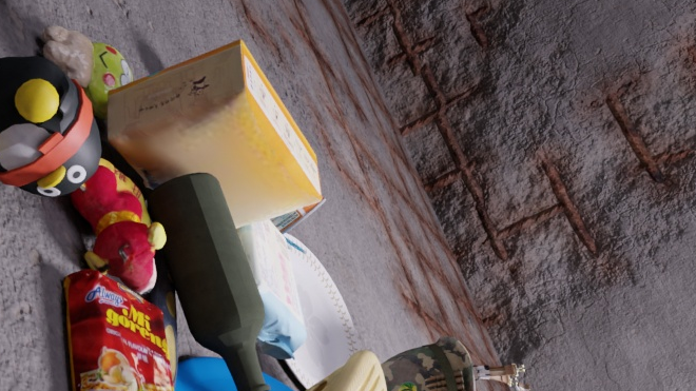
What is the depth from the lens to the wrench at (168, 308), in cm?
89.3
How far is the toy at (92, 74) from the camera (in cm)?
95.0
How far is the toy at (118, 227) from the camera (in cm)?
82.9
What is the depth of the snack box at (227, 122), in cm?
95.5
